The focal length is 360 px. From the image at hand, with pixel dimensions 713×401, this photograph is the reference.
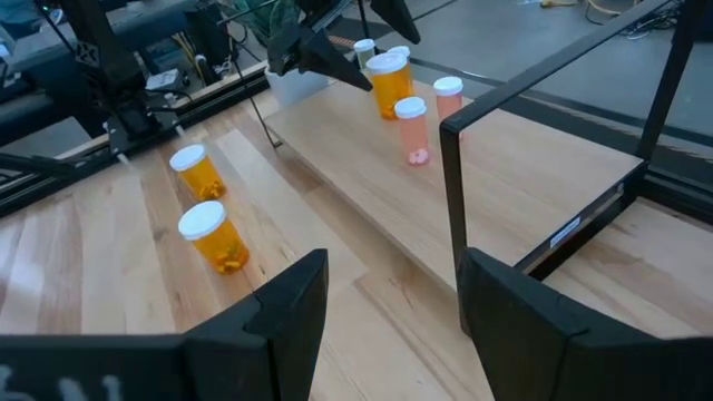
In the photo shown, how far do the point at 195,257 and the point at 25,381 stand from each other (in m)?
0.40

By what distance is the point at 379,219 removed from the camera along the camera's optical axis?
314 mm

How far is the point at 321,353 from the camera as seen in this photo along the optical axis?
0.931 feet

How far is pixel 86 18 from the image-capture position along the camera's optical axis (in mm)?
518

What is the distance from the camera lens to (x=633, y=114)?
1714 millimetres

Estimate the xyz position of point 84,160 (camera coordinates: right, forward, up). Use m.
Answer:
(-0.495, 0.638, 0.073)

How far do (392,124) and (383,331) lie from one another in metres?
0.24

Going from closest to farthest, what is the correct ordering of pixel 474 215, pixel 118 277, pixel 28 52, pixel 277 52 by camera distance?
pixel 474 215 → pixel 277 52 → pixel 118 277 → pixel 28 52

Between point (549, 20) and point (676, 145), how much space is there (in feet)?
5.72

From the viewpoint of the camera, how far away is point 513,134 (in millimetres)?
356

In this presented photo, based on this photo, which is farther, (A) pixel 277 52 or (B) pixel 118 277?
(B) pixel 118 277

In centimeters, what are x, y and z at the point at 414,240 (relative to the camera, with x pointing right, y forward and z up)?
(4.2, 28.7, -3.0)

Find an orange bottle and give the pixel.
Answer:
[390, 82]

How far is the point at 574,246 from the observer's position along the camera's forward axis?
0.30 metres

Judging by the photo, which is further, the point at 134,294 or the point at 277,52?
the point at 134,294

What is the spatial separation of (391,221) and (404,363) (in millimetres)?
112

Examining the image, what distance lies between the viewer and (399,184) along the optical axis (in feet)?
1.12

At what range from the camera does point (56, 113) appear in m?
0.89
